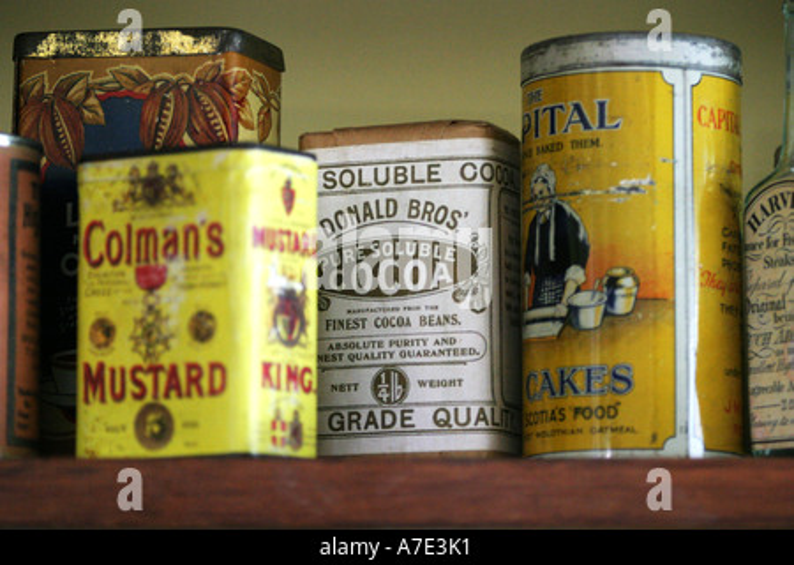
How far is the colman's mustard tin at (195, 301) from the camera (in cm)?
77.3
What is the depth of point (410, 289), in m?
0.832
